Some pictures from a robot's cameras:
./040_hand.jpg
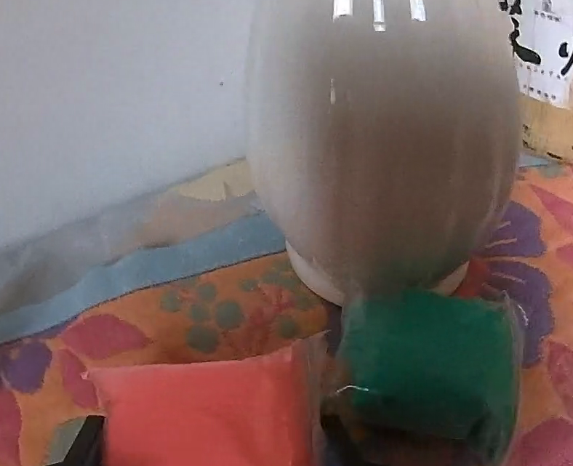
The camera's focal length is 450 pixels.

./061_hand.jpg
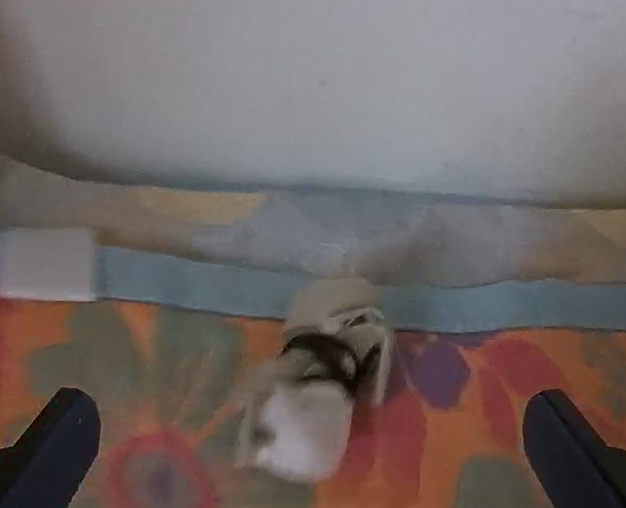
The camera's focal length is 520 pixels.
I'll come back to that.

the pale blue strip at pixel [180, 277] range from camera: 18 cm
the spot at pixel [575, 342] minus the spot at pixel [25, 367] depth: 3 cm
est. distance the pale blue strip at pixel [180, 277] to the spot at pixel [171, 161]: 7 cm
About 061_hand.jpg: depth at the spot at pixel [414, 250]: 20 cm
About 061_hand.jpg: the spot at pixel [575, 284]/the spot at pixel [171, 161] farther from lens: The spot at pixel [171, 161]
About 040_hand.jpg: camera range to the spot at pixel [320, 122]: 11 cm
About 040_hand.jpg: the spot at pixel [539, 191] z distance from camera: 20 cm
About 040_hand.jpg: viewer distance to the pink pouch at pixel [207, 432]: 10 cm
